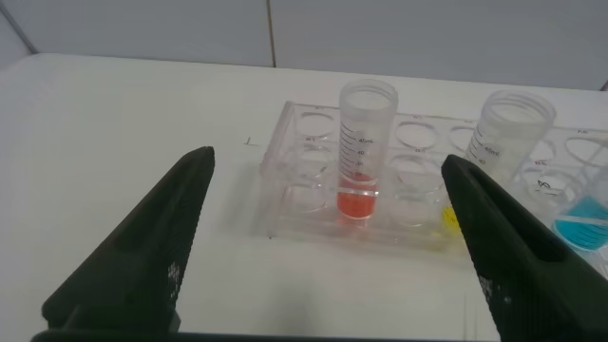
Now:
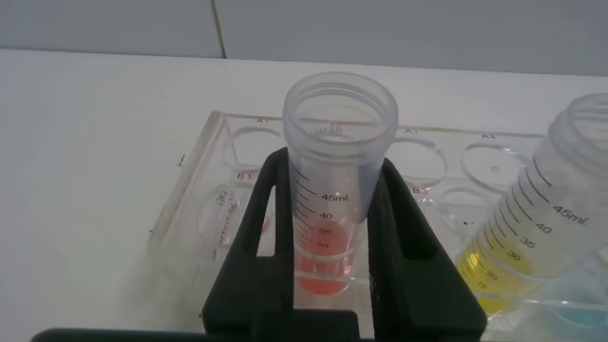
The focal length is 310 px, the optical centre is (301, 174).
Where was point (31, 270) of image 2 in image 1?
hidden
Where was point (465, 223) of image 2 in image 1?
hidden
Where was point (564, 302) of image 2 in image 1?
hidden
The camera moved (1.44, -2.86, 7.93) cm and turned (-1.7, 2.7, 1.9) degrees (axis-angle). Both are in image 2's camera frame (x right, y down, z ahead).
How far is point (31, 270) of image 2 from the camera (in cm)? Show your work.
Same point in image 1: hidden, so can't triangulate
Depth by eye: about 18.1 cm
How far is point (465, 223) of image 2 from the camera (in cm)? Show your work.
Same point in image 1: hidden, so can't triangulate
Depth by eye: about 19.4 cm
